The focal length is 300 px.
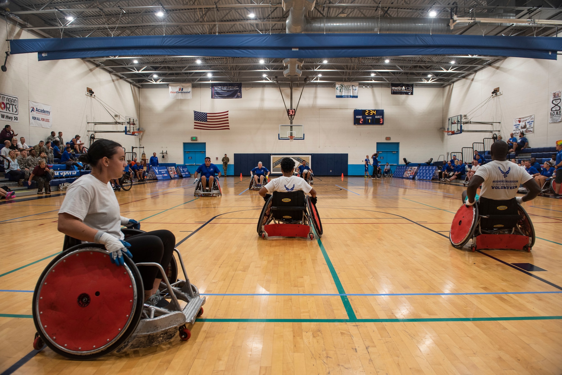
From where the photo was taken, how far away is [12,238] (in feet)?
15.9

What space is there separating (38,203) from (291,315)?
971cm

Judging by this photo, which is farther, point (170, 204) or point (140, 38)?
point (140, 38)

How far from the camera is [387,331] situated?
2143 millimetres

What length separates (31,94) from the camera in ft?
46.2

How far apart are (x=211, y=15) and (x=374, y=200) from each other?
12.1 metres

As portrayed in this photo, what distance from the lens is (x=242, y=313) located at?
2.43m

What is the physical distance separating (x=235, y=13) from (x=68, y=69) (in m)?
9.72

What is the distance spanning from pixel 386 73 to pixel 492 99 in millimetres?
7182

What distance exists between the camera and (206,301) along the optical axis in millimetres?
2652

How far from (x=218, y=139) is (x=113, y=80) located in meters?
8.20

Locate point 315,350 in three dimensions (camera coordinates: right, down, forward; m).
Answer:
(0.22, 1.03, 1.93)

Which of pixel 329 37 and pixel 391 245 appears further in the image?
pixel 329 37

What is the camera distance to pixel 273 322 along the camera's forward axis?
2.29 m

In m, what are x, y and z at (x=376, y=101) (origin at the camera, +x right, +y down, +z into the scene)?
(7.68, -6.94, 24.41)

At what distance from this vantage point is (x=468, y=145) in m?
21.5

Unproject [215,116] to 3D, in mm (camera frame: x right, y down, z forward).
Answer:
(-5073, -5454, 23453)

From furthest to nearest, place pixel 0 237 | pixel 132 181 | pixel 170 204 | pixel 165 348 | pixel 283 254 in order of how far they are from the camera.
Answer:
1. pixel 132 181
2. pixel 170 204
3. pixel 0 237
4. pixel 283 254
5. pixel 165 348

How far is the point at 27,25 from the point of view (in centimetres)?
1356

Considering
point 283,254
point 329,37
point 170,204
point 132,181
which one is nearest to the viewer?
point 283,254

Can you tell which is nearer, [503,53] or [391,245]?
[391,245]

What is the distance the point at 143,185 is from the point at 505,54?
17.6m

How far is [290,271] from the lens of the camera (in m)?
3.42
